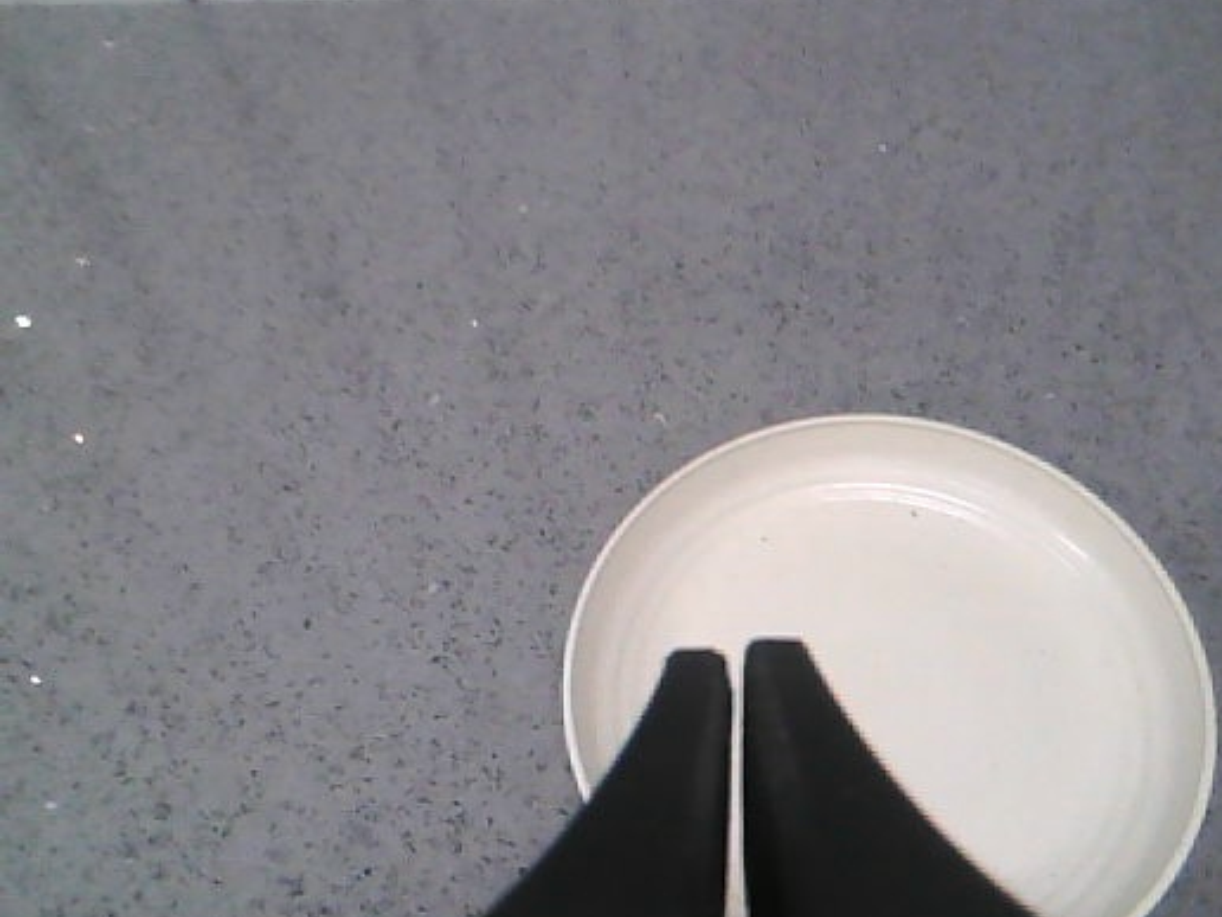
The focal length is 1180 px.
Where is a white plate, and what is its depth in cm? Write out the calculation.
Location: (1002, 638)
Edges: (599, 556), (1214, 749)
Span in pixels = √((1214 − 599)² + (749 − 556)²) = 645 px
Physical span ≈ 19.5 cm
Distance = focal length × physical span / span in pixels = 1180 × 19.5 / 645 = 35.7 cm
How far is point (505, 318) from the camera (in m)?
0.50
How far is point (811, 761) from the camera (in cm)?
9.3
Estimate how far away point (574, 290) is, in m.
0.51
